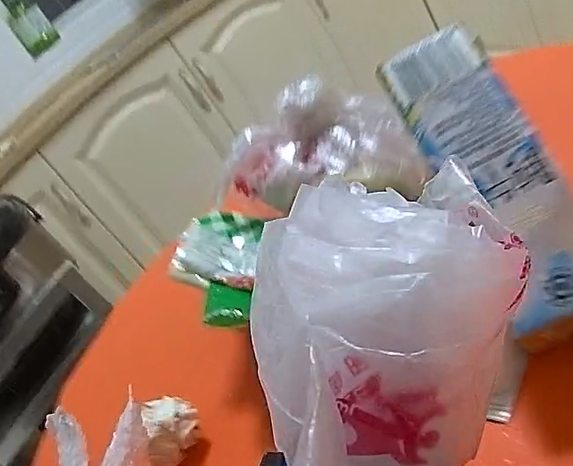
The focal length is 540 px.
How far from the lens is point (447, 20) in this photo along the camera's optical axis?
174.2cm

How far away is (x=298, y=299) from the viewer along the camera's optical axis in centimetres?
9.5

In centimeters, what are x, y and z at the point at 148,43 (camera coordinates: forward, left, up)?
(132.3, 35.8, 49.4)

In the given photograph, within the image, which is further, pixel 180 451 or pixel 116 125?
pixel 116 125

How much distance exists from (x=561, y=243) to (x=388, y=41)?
169.9cm

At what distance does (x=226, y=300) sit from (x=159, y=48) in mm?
1252

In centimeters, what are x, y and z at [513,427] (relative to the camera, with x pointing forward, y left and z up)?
(16.9, -7.9, -6.6)

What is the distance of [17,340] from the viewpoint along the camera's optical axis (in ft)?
2.156

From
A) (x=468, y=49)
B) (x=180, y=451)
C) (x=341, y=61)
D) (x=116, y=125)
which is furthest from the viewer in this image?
(x=341, y=61)

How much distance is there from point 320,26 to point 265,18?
18.8 centimetres

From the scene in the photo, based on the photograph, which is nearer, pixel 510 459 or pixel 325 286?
pixel 325 286

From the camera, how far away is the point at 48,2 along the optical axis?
5.867ft

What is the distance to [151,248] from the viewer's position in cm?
141.6

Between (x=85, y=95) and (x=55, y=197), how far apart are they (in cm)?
25.8

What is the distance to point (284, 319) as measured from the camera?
9.7cm

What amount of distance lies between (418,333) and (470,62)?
133 mm

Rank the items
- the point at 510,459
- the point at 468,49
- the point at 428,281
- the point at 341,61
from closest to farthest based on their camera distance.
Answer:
the point at 428,281 < the point at 510,459 < the point at 468,49 < the point at 341,61

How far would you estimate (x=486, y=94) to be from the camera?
177mm

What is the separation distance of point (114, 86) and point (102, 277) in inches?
18.99

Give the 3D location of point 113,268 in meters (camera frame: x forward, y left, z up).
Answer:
(1.364, 0.448, -0.078)

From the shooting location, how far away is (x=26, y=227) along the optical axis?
73.4cm

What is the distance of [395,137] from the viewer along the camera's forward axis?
253 millimetres

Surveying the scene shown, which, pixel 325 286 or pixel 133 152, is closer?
pixel 325 286
